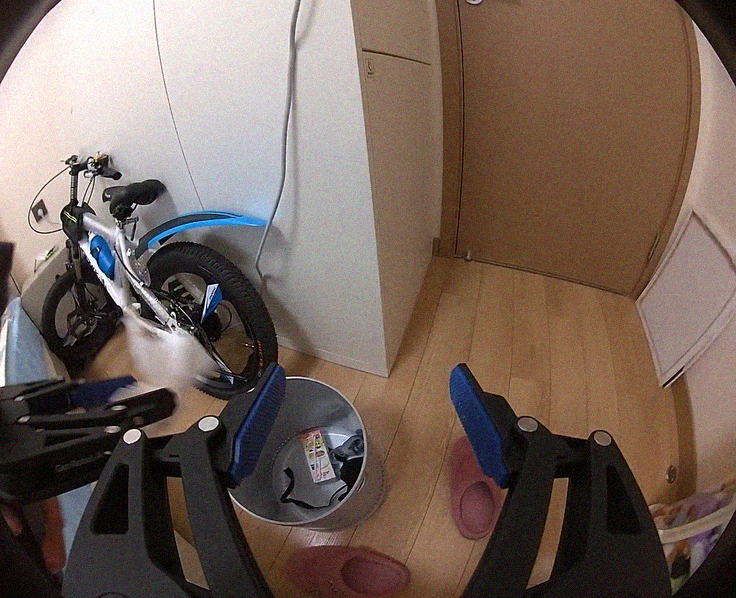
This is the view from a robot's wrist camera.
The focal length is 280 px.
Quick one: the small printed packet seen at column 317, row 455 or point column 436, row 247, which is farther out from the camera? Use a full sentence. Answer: In this photo, of point column 436, row 247 and the small printed packet seen at column 317, row 455, the more distant one is point column 436, row 247.
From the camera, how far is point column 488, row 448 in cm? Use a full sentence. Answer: From where the picture was taken, point column 488, row 448 is about 7.4 cm away.
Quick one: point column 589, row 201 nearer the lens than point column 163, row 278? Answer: Nope.
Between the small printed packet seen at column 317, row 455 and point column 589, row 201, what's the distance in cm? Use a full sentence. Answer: Measured in 3D, the distance from the small printed packet seen at column 317, row 455 to point column 589, row 201 is 105.1 cm.
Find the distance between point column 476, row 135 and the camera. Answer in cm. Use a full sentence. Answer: The z-distance from the camera to point column 476, row 135 is 69.8 cm.
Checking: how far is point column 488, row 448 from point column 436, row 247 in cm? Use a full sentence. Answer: The actual distance between point column 488, row 448 and point column 436, row 247 is close to 100.5 cm.
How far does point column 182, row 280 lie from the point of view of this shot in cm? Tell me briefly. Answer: Point column 182, row 280 sits 63.2 cm from the camera.
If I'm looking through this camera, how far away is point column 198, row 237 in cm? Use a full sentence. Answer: The z-distance from the camera to point column 198, row 237 is 59.1 cm.
